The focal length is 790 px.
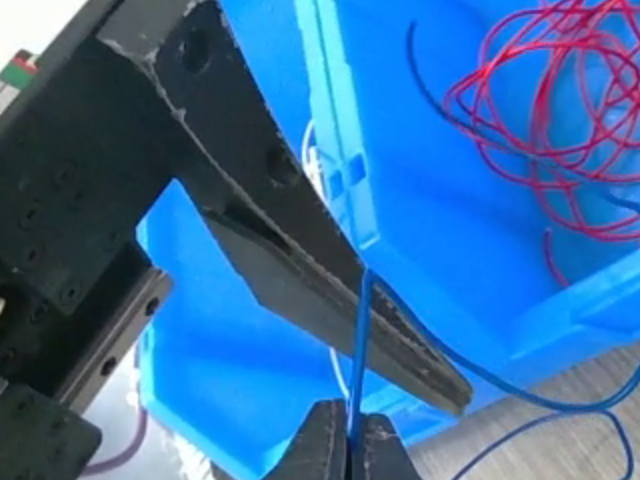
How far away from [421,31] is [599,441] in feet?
0.63

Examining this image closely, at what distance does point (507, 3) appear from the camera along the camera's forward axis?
0.40 m

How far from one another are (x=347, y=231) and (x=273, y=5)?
0.621ft

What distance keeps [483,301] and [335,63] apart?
0.351 ft

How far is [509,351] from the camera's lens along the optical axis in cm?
27.3

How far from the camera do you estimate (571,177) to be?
338mm

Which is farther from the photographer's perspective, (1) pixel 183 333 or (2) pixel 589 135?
(1) pixel 183 333

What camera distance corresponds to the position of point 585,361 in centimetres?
28.3

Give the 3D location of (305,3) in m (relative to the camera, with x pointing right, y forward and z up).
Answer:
(-0.006, 0.336, 0.097)

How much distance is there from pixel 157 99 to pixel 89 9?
19mm

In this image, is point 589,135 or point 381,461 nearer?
point 381,461

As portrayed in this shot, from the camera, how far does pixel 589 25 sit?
348mm

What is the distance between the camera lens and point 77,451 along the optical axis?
0.641ft

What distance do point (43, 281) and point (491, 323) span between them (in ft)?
0.54

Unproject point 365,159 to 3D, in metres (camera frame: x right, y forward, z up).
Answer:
(0.016, 0.278, 0.028)

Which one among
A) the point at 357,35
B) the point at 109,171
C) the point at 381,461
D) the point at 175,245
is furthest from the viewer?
the point at 175,245

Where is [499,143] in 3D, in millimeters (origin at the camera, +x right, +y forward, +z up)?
(79, 349, 42)

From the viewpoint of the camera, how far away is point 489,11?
1.328ft

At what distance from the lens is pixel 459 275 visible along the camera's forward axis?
27.7cm

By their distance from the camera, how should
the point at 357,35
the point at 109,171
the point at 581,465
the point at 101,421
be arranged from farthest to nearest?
the point at 101,421, the point at 357,35, the point at 581,465, the point at 109,171

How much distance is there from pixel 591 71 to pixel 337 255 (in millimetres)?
217

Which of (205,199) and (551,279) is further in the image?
(551,279)

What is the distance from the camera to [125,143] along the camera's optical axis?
164 millimetres
